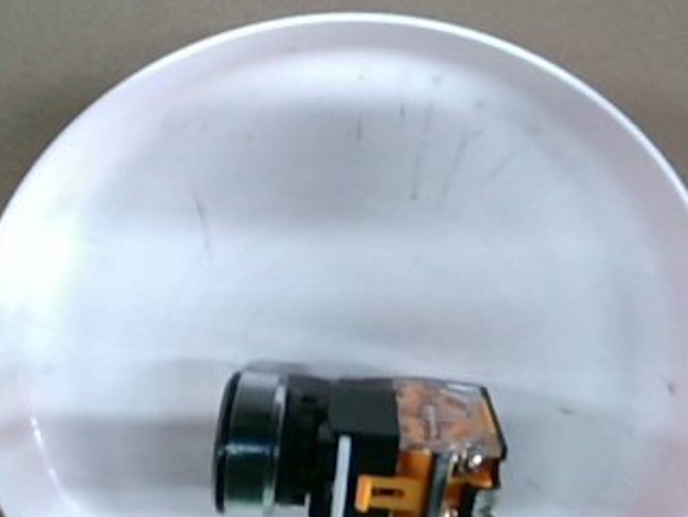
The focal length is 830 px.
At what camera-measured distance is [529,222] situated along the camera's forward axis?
0.204 m

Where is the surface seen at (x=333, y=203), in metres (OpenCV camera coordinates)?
(-0.003, -0.013, 0.203)

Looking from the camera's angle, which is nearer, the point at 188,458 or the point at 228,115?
the point at 228,115

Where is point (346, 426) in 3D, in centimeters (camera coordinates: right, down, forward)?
(0.0, 3.8, 18.6)

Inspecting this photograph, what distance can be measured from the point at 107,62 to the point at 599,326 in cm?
13.8

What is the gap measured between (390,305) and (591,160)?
6.0 cm

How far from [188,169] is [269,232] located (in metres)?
0.025

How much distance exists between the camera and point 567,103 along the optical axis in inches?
7.31

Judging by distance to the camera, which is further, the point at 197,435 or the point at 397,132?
the point at 197,435

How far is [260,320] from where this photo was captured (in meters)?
0.212

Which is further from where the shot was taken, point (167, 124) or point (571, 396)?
point (571, 396)

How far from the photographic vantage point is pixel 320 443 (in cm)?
18.5

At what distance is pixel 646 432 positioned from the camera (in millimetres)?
215

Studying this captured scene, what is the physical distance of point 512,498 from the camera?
8.86 inches

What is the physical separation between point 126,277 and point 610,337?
12.4cm

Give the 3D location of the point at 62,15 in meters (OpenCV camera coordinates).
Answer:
(-0.065, -0.056, 0.193)

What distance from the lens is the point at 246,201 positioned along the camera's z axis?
0.664 ft

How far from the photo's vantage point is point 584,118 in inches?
7.36

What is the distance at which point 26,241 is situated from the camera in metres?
0.194

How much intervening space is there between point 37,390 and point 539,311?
5.13 inches
